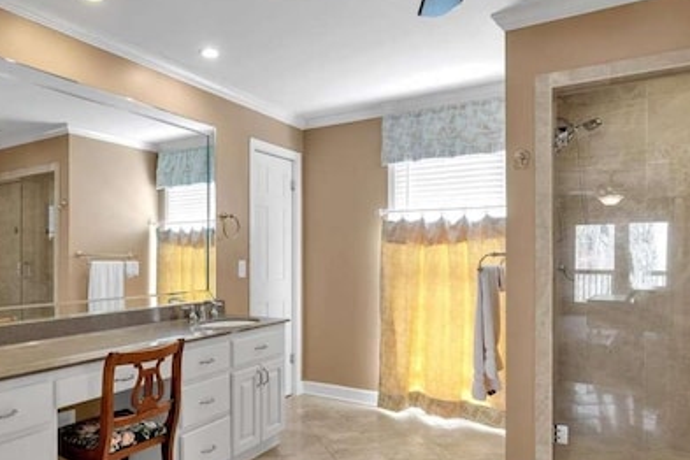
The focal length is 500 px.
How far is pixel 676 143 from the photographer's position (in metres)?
2.79

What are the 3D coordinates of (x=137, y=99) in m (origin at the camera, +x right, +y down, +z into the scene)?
(-1.27, -0.80, 2.97)

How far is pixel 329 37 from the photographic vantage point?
3.01 meters

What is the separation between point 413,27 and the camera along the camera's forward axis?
2.94 metres

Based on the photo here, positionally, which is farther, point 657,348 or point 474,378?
point 474,378

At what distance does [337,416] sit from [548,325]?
1.92 metres

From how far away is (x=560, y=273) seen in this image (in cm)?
288

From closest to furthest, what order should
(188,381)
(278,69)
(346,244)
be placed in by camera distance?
(188,381) < (278,69) < (346,244)

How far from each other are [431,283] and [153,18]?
2.70m

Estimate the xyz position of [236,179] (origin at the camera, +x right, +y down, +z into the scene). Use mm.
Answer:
(-841, -376, 3778)

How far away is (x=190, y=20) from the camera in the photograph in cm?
266

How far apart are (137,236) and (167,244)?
0.24 metres

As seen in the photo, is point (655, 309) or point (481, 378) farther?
point (481, 378)

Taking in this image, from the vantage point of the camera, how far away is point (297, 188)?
460 centimetres

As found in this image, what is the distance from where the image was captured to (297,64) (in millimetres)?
3374

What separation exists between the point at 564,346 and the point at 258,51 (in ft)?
7.99

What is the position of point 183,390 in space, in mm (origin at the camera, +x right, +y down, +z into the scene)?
(-842, 834, 2473)

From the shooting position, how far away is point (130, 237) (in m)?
2.93

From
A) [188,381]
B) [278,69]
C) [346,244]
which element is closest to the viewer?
[188,381]

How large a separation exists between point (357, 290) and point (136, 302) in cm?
202

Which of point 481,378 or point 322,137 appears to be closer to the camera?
point 481,378

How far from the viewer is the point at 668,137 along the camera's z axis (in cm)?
281

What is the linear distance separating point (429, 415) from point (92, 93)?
3.29 m
